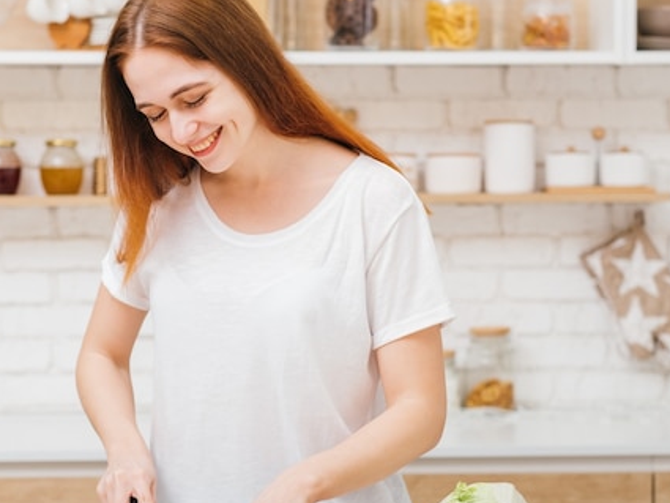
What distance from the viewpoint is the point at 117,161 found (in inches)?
88.0

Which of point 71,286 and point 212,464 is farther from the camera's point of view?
point 71,286

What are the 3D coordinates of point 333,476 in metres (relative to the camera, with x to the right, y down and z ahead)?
(0.00, 0.31, 1.94)

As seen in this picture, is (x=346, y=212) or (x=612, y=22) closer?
(x=346, y=212)

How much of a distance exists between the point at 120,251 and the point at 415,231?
48 centimetres

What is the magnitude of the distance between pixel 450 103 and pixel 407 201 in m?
1.80

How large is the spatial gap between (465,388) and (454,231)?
0.44 meters

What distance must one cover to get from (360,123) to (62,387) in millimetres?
1091

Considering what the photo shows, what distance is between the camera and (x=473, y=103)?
154 inches

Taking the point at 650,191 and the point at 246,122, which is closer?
the point at 246,122

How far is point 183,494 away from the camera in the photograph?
221cm

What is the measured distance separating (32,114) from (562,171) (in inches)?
56.6

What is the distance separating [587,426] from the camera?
3623mm

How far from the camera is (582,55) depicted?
3.58 metres

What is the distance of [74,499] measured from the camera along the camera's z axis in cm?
328

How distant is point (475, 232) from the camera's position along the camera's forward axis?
12.9ft

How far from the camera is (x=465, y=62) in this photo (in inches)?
140

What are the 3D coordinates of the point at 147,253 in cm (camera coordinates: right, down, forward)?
(-30, 0, 225)

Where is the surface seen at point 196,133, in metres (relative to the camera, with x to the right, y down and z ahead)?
(-0.20, -0.17, 2.02)

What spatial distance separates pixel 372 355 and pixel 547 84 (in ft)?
6.36

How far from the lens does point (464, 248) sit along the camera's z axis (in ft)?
12.9
